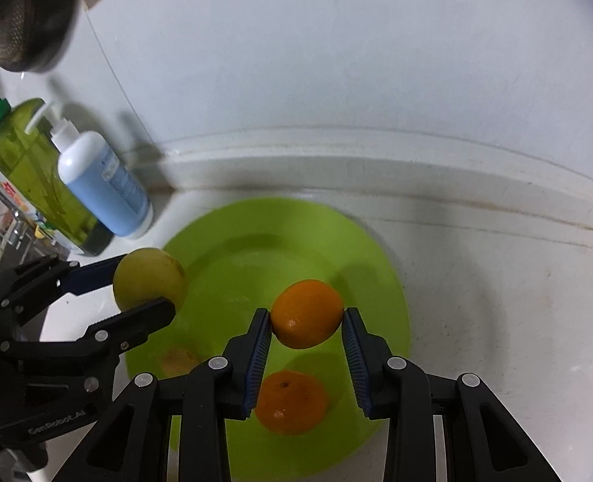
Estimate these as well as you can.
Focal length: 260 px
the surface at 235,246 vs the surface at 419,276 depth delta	0.03 m
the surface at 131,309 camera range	0.11 m
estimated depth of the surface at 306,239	0.20 m
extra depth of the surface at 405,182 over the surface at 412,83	0.06 m
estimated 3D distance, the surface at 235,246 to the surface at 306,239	0.06 m
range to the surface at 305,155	0.21 m
